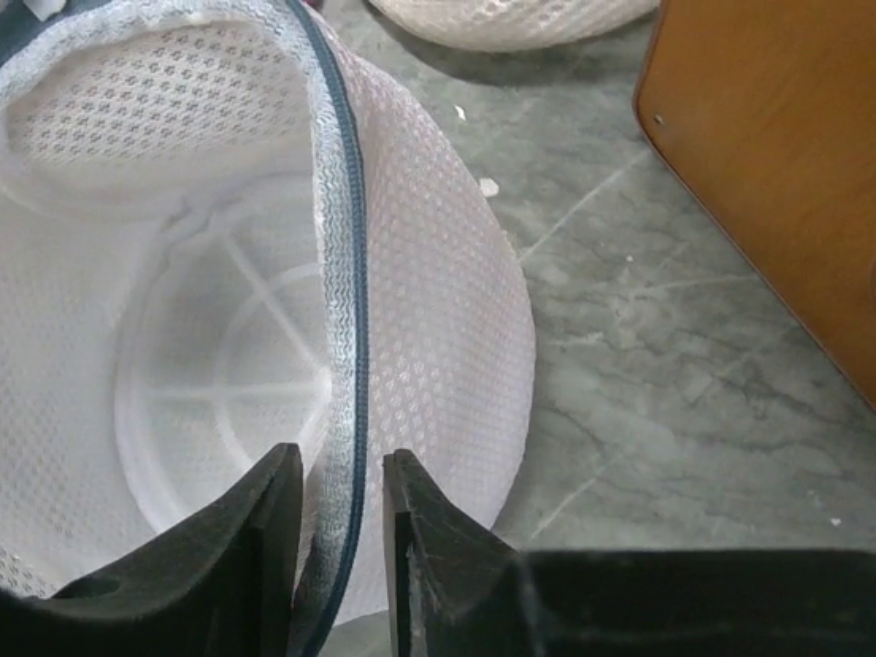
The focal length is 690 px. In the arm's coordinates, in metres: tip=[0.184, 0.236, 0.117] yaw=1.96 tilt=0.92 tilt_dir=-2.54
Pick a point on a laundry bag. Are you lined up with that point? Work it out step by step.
Laundry bag: at (146, 262)
Spot straight below the gripper: (341, 464)
Offset right in the picture ≈ -0.085 m
Offset up in the picture ≈ 0.057 m
Picture right, in the arm's axes = (cos(yaw), sin(yaw)) = (cos(1.96), sin(1.96)) = (-0.379, 0.925)
Picture up, in the arm's axes = (-sin(yaw), cos(yaw)) = (-0.925, -0.379)
Move = offset right × picture right + offset up × picture up = -0.085 × (-0.379, 0.925) + 0.057 × (-0.925, -0.379) = (-0.021, -0.100) m
Target = tip + move = (0.184, 0.236) + (-0.021, -0.100) = (0.163, 0.136) m
Distance to move = √((-0.021)² + (-0.100)²) = 0.102 m
Lined up (within 0.02 m)? 0.102 ≥ 0.02, so no
